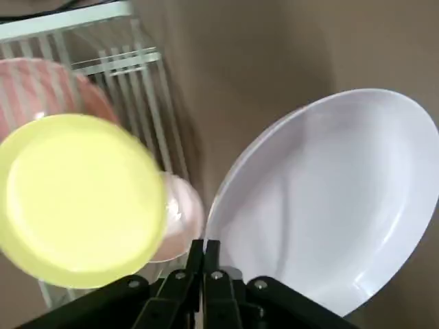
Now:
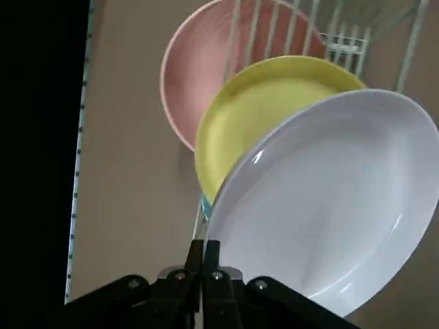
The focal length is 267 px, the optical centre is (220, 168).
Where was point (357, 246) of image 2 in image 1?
hidden
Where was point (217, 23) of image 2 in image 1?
out of view
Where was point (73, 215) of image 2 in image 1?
out of view
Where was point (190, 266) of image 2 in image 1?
on the gripper
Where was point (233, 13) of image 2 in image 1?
out of view
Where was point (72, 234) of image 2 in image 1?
out of view
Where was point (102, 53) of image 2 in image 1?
out of view
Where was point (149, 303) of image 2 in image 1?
on the gripper
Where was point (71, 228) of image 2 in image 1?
out of view
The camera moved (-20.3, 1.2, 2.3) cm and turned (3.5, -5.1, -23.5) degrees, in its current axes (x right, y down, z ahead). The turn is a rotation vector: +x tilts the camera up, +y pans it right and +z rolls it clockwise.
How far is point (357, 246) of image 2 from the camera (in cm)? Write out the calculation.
In image 1: hidden, so can't triangulate
Depth by eye ~ 20.4 cm
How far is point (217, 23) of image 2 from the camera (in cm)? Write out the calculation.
In image 1: out of view, so can't triangulate
Depth by eye ~ 34.4 cm
